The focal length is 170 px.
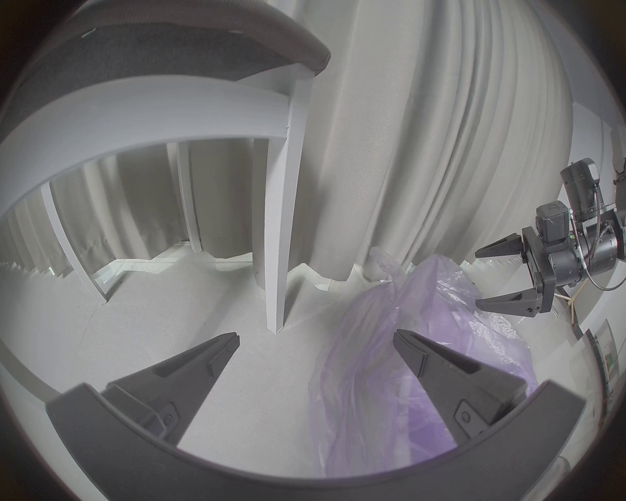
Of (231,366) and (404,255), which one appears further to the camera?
(404,255)

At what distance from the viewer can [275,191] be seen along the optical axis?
174mm

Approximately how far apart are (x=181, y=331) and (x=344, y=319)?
0.39m

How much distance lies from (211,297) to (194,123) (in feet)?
1.36

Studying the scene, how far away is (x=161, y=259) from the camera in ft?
1.42

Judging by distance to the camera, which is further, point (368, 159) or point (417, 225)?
point (417, 225)

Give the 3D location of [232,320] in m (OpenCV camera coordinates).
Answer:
(-0.186, 0.157, 0.352)

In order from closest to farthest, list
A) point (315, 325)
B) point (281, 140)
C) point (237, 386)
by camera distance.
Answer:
point (281, 140), point (237, 386), point (315, 325)

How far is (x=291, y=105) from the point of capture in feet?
0.39

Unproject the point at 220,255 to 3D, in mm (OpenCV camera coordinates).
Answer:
(-268, 13, 453)

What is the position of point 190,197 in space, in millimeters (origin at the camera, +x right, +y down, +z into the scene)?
(-337, -147, 388)

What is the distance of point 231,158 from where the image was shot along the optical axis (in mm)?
325

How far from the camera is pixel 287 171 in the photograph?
0.531 ft

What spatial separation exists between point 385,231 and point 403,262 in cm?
14.3

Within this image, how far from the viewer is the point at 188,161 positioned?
1.094ft

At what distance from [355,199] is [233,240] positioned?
332mm

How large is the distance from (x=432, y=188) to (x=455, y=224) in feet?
1.30

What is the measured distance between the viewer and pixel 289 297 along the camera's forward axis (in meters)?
0.44

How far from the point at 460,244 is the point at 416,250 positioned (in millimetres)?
367

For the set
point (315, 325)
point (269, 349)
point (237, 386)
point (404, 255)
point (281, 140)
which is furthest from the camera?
point (404, 255)

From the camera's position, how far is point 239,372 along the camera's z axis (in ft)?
0.87

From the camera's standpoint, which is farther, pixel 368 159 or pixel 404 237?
pixel 404 237

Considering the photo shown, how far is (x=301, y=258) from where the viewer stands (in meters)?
0.49
